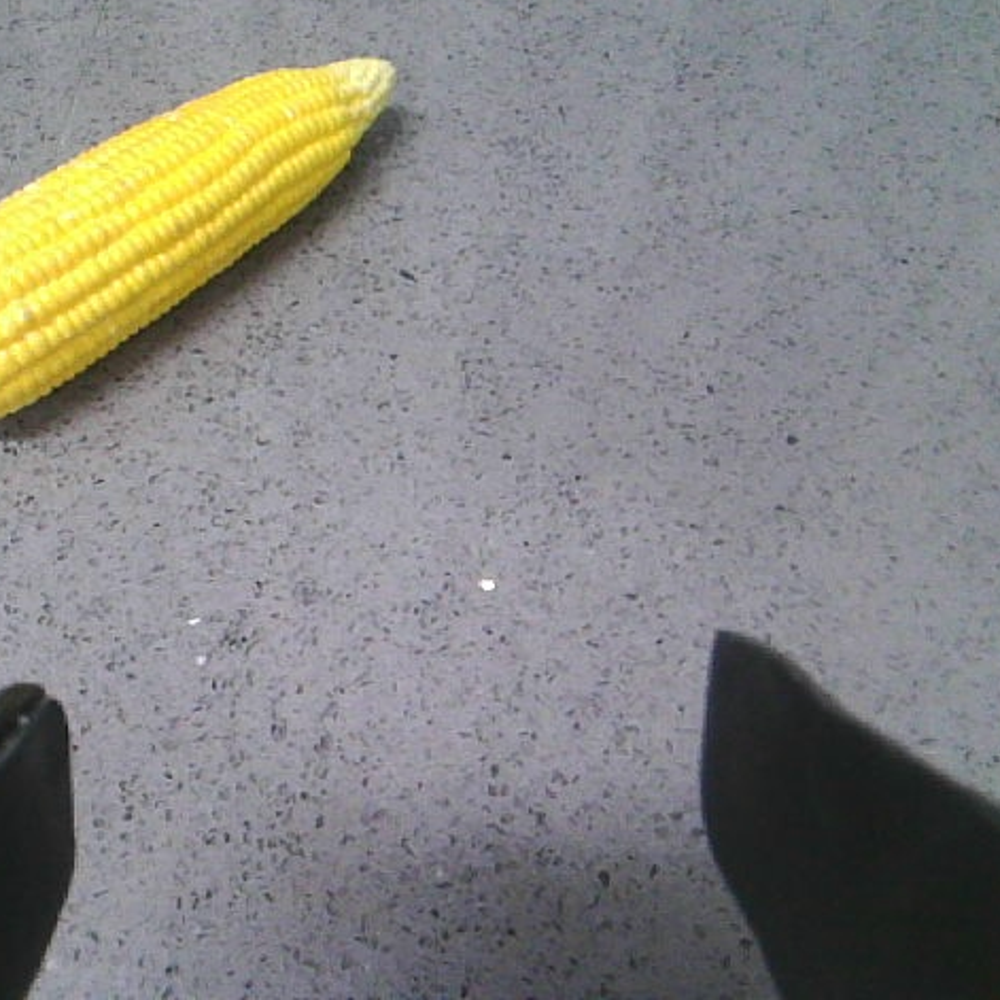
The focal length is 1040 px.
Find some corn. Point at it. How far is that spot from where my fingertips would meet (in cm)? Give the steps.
Where the fingertips would meet: at (400, 752), depth ≈ 11.7 cm
Corn: at (28, 289), depth ≈ 27.3 cm
Ahead = object depth − fingertip depth = 27.3 − 11.7 = 15.6 cm
Right of the fingertips ≈ -9.3 cm
Down from the fingertips ≈ -7.8 cm
Total distance = √(ahead² + right² + down²) = √(15.6² + (-9.3)² + (-7.8)²) = 19.8 cm
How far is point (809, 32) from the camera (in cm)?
40.6
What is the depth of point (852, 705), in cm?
26.0
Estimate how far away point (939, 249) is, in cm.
34.5
